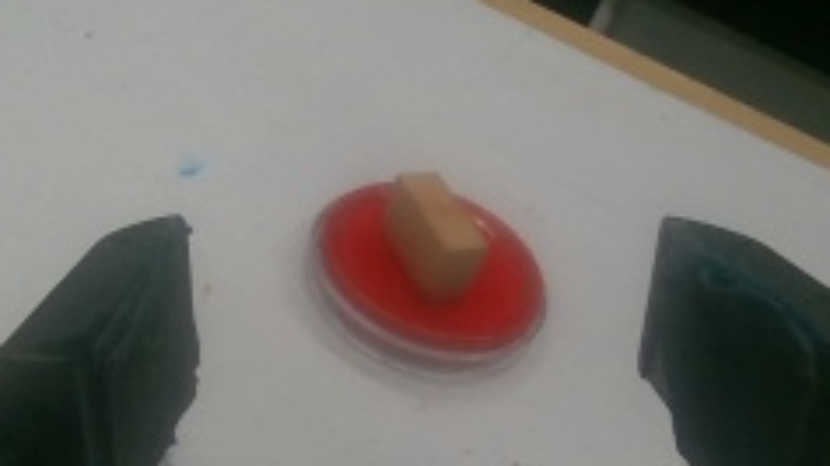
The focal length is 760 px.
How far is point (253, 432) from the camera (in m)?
0.200
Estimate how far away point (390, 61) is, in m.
0.377
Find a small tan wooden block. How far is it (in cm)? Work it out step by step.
Pixel: (436, 236)
Edges: (400, 259), (463, 208)
Size in pixels = √((463 − 400)² + (259 − 208)²) = 81 px
True size ≈ 2.6 cm
Depth = focal length × true size ÷ size in pixels = 760 × 2.6 ÷ 81 = 24.4 cm
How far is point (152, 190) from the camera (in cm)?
26.0
